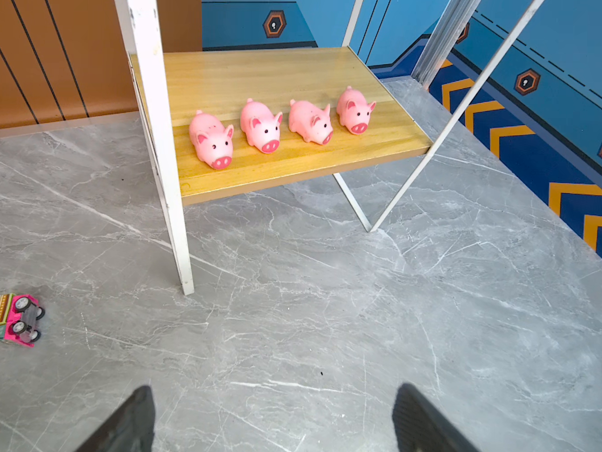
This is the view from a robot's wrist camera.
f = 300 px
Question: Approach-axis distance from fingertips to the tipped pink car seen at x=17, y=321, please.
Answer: Approximately 16.5 centimeters

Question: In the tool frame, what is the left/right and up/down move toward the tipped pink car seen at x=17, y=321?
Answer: Left: 24.9 centimeters and down: 11.7 centimeters

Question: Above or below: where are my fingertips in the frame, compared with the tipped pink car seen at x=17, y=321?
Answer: Below

